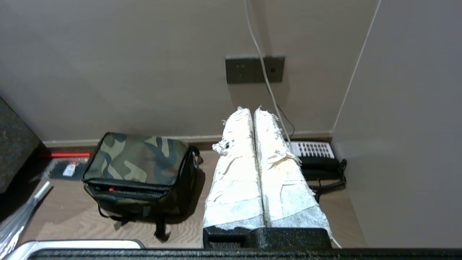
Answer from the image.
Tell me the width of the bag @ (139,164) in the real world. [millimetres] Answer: Roughly 358 mm
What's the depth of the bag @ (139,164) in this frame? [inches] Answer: Roughly 28.0 in
